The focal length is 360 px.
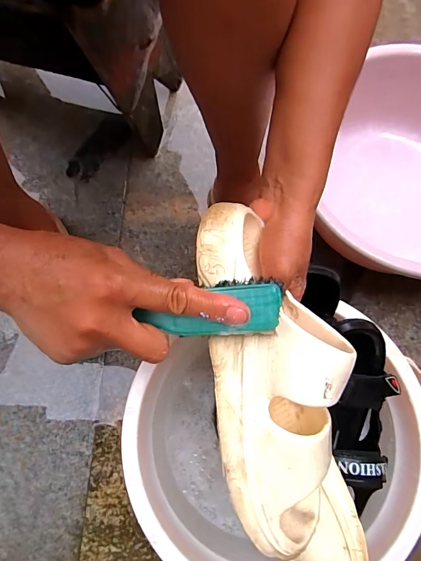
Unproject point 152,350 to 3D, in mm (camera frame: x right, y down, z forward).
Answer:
(-40, 49, 245)

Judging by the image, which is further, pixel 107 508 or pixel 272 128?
pixel 107 508

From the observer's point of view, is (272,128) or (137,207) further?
(137,207)

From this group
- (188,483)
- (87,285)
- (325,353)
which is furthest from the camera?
(188,483)

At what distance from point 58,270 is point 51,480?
40.7 centimetres

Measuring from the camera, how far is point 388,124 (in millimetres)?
678

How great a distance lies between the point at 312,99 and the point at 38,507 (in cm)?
59.2

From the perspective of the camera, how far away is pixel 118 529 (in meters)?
0.471

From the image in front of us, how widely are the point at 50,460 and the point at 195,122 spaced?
0.614 m

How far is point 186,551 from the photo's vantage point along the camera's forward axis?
1.198ft

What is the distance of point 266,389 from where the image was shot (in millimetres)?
257

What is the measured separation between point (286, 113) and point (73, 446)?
499mm

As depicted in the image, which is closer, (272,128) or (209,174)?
(272,128)

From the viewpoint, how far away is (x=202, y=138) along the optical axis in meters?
0.677

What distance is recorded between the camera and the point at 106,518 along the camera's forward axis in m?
0.475

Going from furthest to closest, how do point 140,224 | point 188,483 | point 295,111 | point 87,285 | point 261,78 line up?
1. point 140,224
2. point 188,483
3. point 261,78
4. point 295,111
5. point 87,285

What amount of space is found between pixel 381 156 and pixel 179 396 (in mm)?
569

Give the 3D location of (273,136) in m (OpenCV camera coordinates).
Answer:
(0.058, -0.131, 0.337)

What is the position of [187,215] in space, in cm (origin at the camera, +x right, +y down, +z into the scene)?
(-3.9, -10.9, 62.1)

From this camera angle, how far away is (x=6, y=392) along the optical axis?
0.528 metres

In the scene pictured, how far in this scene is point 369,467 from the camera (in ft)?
1.173

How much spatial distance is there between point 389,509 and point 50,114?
32.49 inches

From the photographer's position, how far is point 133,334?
0.238 meters
